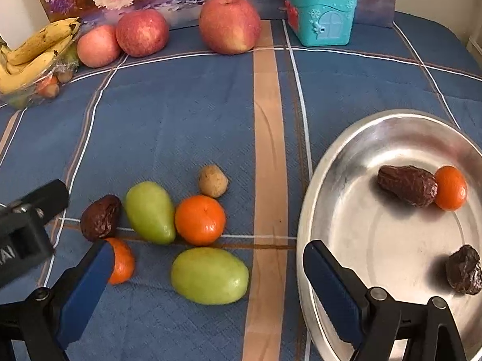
- Let's figure out how wide the orange @ (x=200, y=218) is. Give it in centimeters.
- 3.5 centimeters
- Which is farther away in this picture, the green fruit @ (x=209, y=276) or the teal box @ (x=319, y=11)?
- the teal box
